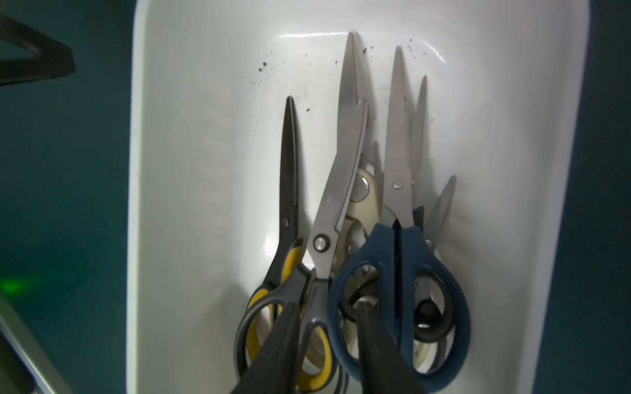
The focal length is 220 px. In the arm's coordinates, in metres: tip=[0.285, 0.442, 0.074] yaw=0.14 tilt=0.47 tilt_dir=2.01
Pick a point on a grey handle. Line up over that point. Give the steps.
Grey handle: at (315, 320)
Going straight down, the gripper lands at: (324, 294)
Error right in the picture: about -0.004 m
Error up in the picture: about -0.013 m
Picture right, in the arm's axes = (cos(yaw), sin(yaw)) = (cos(0.14), sin(0.14)) = (0.990, 0.140)
Picture up, in the arm's axes = (-sin(yaw), cos(yaw)) = (-0.140, 0.990)
Move = error right * picture right + error up * picture up = -0.004 * (0.990, 0.140) + (-0.013) * (-0.140, 0.990) = (-0.002, -0.013) m
New position = tip + move = (0.285, 0.442) + (-0.002, -0.013) = (0.283, 0.429) m
Distance to move = sqrt((-0.002)^2 + (-0.013)^2) = 0.013 m
Lined up to begin with (within 0.02 m)? 0.013 < 0.02, so yes
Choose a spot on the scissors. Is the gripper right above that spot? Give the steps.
Scissors: at (341, 163)
Going straight down, the gripper lands at: (324, 294)
Error right in the picture: about 0.009 m
Error up in the picture: about 0.068 m
Picture right, in the arm's axes = (cos(yaw), sin(yaw)) = (cos(0.14), sin(0.14)) = (0.990, 0.140)
Picture up, in the arm's axes = (-sin(yaw), cos(yaw)) = (-0.140, 0.990)
Move = error right * picture right + error up * picture up = 0.009 * (0.990, 0.140) + 0.068 * (-0.140, 0.990) = (-0.001, 0.069) m
New position = tip + move = (0.285, 0.442) + (-0.001, 0.069) = (0.284, 0.511) m
Distance to move = sqrt((-0.001)^2 + 0.069^2) = 0.069 m
Lined up (within 0.02 m)? 0.069 >= 0.02, so no
